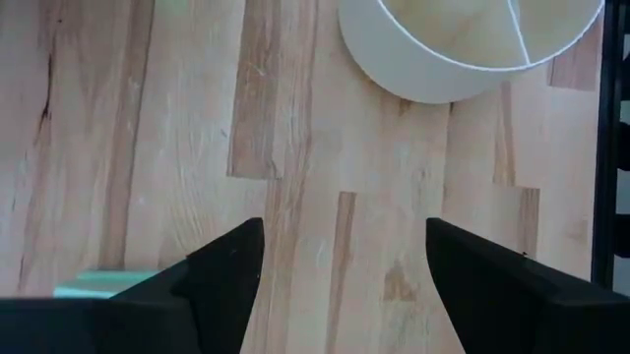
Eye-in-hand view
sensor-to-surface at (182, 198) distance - 24 cm.
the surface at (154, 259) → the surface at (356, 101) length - 20 cm.
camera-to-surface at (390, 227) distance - 26 cm.
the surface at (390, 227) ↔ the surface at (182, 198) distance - 17 cm.
